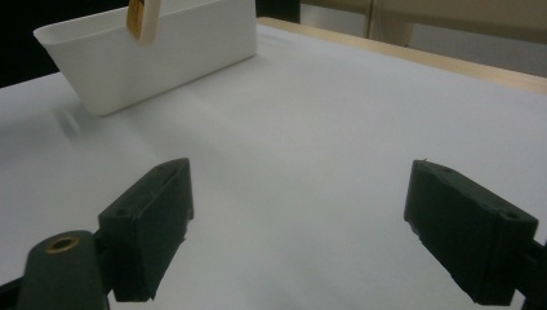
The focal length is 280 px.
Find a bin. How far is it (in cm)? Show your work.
Pixel: (160, 54)
Edge pixels: (64, 73), (254, 17)
Size in the image = √((254 − 64)² + (73 − 17)²) = 198 px
True size ≈ 25.9 cm
Depth = focal length × true size / size in the image = 280 × 25.9 / 198 = 36.6 cm
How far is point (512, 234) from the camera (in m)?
0.06
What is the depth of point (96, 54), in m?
0.31
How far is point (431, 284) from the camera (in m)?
0.17
